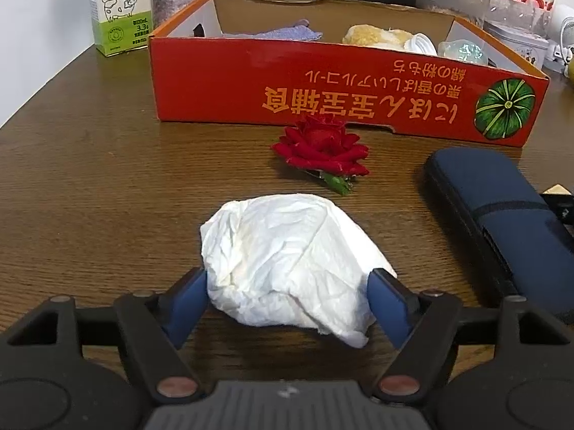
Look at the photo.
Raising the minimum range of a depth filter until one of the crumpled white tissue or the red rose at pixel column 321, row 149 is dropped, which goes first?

the crumpled white tissue

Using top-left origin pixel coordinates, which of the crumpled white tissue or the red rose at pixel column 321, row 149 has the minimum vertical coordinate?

the red rose

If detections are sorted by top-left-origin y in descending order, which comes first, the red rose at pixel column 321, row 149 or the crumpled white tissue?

the crumpled white tissue

